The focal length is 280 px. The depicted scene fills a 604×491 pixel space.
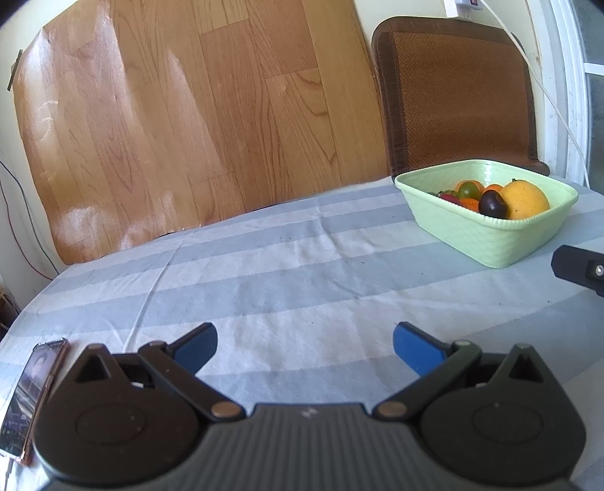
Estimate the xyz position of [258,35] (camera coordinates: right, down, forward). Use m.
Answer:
(-0.083, -0.362, 0.342)

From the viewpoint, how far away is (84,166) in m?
0.414

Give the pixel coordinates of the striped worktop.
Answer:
(302, 272)

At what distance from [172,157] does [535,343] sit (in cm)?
54.9

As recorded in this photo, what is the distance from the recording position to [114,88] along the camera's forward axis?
348 millimetres

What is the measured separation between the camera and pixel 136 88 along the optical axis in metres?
0.358

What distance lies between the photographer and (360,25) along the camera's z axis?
0.344 meters

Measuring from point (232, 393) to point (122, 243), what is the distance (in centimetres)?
47.1

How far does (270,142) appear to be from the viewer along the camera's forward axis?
0.442m

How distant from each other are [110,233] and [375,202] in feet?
1.687

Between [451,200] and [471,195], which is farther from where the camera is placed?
[471,195]

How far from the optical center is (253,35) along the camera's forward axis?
34.2cm

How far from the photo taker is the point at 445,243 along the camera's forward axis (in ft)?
0.843

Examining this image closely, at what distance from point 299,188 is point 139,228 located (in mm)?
324

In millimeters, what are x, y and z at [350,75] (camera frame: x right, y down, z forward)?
(68, -302, 387)

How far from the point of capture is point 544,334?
13.7 centimetres

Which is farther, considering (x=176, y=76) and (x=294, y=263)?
(x=176, y=76)

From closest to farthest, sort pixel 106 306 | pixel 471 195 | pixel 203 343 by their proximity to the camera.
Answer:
pixel 203 343 < pixel 471 195 < pixel 106 306
